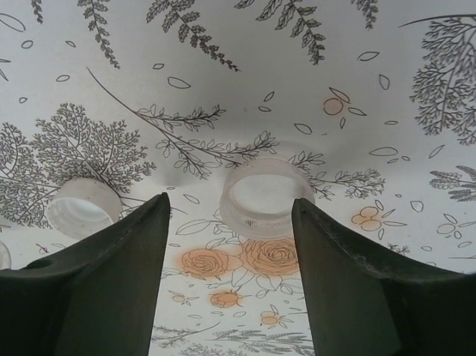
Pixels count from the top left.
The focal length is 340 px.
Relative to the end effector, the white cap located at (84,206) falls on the left.
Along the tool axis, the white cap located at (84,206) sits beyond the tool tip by 0.5 cm.
